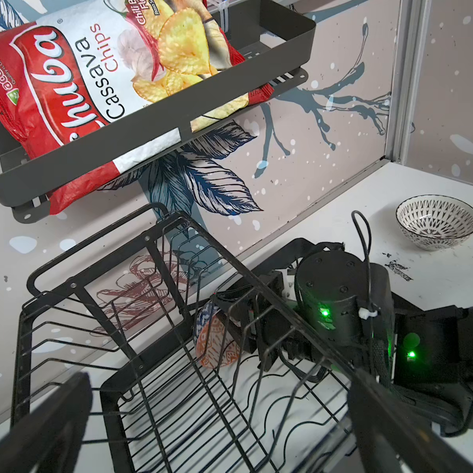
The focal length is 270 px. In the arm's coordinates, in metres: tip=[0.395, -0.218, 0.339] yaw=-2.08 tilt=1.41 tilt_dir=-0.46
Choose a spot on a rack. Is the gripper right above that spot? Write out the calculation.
Rack: pixel (19, 188)
Spot straight below the gripper: below the image
Offset right in the image ≈ -0.178 m
Offset up in the image ≈ 0.175 m
Image right, in the arm's axes = (cos(yaw), sin(yaw)) = (cos(-2.08), sin(-2.08)) = (-0.487, -0.873)
Image up, in the arm's axes = (-sin(yaw), cos(yaw)) = (0.873, -0.487)
Move = offset right * image right + offset up * image up = -0.178 * (-0.487, -0.873) + 0.175 * (0.873, -0.487) = (0.239, 0.070) m
Target = tip + move = (0.395, -0.218) + (0.239, 0.070) = (0.634, -0.148) m
Distance to move = sqrt(0.239^2 + 0.070^2) = 0.249 m
Lined up (within 0.02 m)? 0.249 >= 0.02, so no
